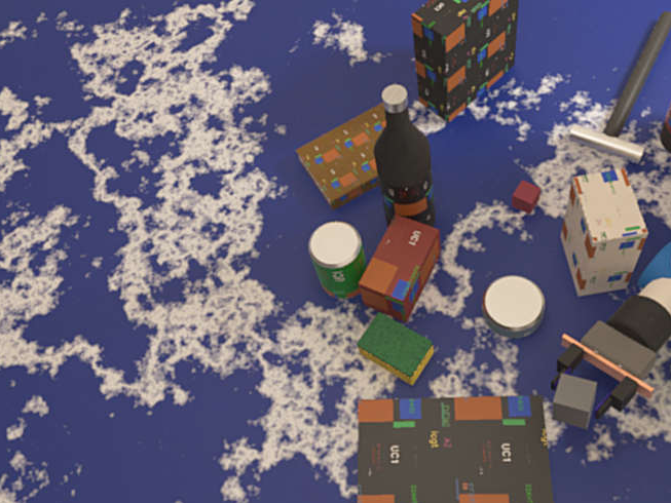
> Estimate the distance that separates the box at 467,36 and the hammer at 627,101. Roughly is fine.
11 inches.
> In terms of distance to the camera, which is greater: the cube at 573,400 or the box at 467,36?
The box.
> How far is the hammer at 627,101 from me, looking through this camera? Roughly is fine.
49 inches.
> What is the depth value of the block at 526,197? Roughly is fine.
46 inches.
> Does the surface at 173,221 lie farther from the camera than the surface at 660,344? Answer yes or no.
Yes.
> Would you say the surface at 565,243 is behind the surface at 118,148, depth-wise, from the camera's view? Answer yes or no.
No.
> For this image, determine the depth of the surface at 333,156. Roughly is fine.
50 inches.
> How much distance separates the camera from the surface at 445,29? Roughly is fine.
44 inches.
